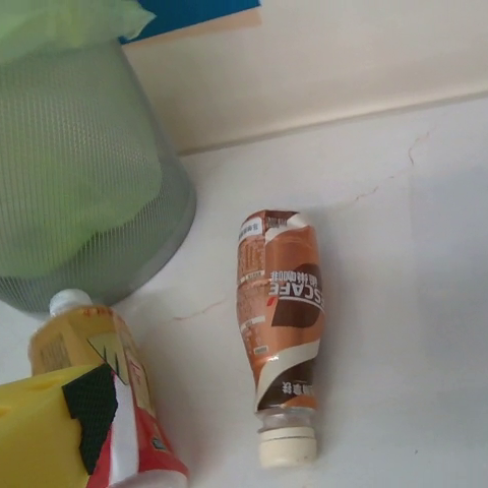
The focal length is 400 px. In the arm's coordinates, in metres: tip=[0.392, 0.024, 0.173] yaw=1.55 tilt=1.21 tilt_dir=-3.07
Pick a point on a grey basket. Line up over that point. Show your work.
Grey basket: at (70, 193)
Spot straight below the gripper: below the image
Offset right in the image ~ -0.181 m
Offset up in the image ~ 0.170 m
Image right, in the arm's axes = (cos(yaw), sin(yaw)) = (cos(1.55), sin(1.55)) = (0.021, 1.000)
Image up, in the arm's axes = (-sin(yaw), cos(yaw)) = (-1.000, 0.021)
Move = offset right * image right + offset up * image up = -0.181 * (0.021, 1.000) + 0.170 * (-1.000, 0.021) = (-0.174, -0.177) m
New position = tip + move = (0.392, 0.024) + (-0.174, -0.177) = (0.218, -0.153) m
Distance to move = sqrt((-0.174)**2 + (-0.177)**2) = 0.248 m
Lined up before moving (within 0.02 m)? 0.248 >= 0.02, so no
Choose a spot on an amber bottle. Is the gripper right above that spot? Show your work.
Amber bottle: at (72, 341)
Spot straight below the gripper: below the image
Offset right in the image ~ -0.179 m
Offset up in the image ~ 0.084 m
Image right, in the arm's axes = (cos(yaw), sin(yaw)) = (cos(1.55), sin(1.55)) = (0.021, 1.000)
Image up, in the arm's axes = (-sin(yaw), cos(yaw)) = (-1.000, 0.021)
Move = offset right * image right + offset up * image up = -0.179 * (0.021, 1.000) + 0.084 * (-1.000, 0.021) = (-0.088, -0.177) m
New position = tip + move = (0.392, 0.024) + (-0.088, -0.177) = (0.304, -0.153) m
Distance to move = sqrt((-0.088)**2 + (-0.177)**2) = 0.198 m
Lined up (within 0.02 m)? 0.198 >= 0.02, so no
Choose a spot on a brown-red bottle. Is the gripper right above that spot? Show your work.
Brown-red bottle: at (284, 305)
Spot straight below the gripper: below the image
Offset right in the image ~ -0.041 m
Offset up in the image ~ 0.098 m
Image right, in the arm's axes = (cos(yaw), sin(yaw)) = (cos(1.55), sin(1.55)) = (0.021, 1.000)
Image up, in the arm's axes = (-sin(yaw), cos(yaw)) = (-1.000, 0.021)
Move = offset right * image right + offset up * image up = -0.041 * (0.021, 1.000) + 0.098 * (-1.000, 0.021) = (-0.099, -0.039) m
New position = tip + move = (0.392, 0.024) + (-0.099, -0.039) = (0.293, -0.015) m
Distance to move = sqrt((-0.099)**2 + (-0.039)**2) = 0.106 m
Lined up (within 0.02 m)? 0.106 >= 0.02, so no
